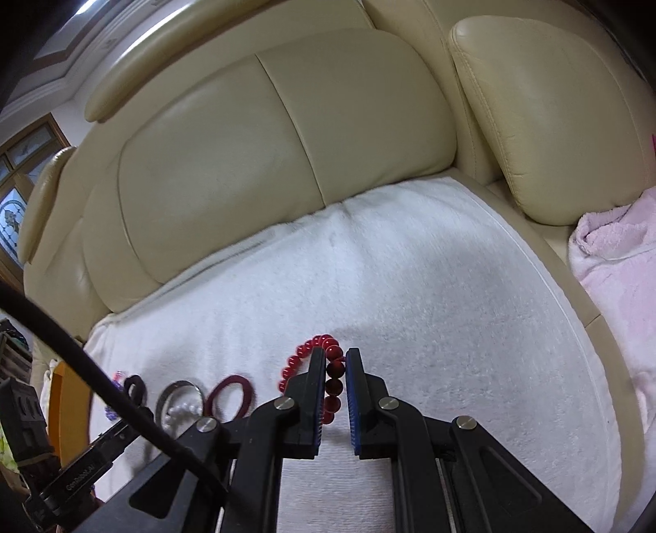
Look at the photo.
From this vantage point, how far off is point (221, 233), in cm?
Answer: 29
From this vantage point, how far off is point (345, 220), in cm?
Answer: 25
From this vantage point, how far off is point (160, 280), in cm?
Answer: 31
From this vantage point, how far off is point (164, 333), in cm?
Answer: 26
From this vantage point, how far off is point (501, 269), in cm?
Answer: 17
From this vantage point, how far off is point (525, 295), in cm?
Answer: 15
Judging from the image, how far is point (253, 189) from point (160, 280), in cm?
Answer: 20
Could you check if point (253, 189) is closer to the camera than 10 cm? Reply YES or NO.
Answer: NO
